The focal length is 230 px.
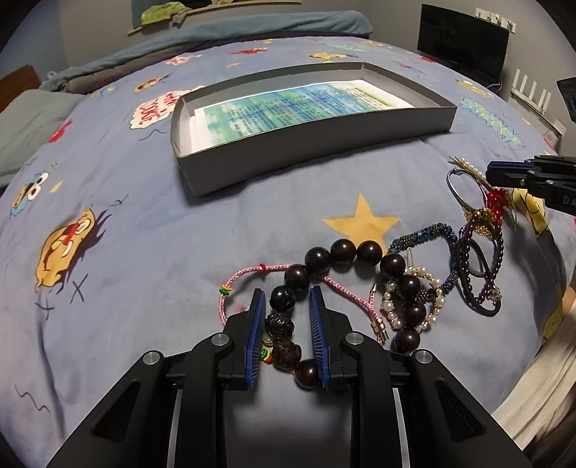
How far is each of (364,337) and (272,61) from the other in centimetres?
59.4

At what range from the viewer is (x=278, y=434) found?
78mm

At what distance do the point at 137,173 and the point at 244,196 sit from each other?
0.132m

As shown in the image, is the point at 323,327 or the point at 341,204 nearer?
the point at 323,327

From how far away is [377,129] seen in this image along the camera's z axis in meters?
0.173

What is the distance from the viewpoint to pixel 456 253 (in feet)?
0.415

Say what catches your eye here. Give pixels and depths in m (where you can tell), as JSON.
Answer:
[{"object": "open grey box", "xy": [314, 153], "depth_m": 0.170}, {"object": "blue beaded bracelet", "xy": [423, 235]}, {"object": "dark wooden bead bracelet", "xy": [345, 252]}, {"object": "purple bead string", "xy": [494, 262]}, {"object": "dark monitor", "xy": [461, 45]}, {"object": "pearl bracelet", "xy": [435, 314]}]

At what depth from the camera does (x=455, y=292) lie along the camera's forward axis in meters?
0.117

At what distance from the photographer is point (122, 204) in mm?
165

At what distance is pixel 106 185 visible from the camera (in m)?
0.186

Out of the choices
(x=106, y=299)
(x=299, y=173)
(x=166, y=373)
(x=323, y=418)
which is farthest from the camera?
(x=299, y=173)

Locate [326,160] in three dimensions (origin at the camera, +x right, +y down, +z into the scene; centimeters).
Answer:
(3.0, -5.8, 17.5)

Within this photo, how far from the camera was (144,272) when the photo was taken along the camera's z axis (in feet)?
0.391

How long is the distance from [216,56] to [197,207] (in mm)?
737

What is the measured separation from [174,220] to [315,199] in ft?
0.324

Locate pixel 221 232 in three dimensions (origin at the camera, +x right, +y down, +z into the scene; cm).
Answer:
(-4.1, -0.1, 13.9)

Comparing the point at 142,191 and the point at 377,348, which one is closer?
the point at 377,348

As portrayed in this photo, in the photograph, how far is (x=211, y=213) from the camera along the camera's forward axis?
15.1 centimetres
